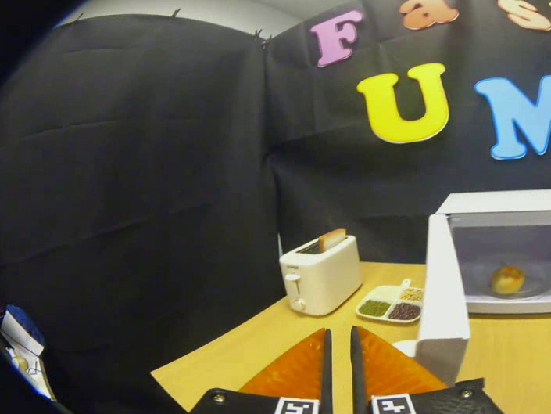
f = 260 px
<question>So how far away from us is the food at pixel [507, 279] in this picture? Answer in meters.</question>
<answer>0.304 meters</answer>
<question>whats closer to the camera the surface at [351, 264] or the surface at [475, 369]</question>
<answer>the surface at [475, 369]</answer>
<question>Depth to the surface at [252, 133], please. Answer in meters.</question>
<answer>0.954 meters</answer>
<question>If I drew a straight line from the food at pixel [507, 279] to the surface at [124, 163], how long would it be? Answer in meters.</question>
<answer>0.998 meters</answer>
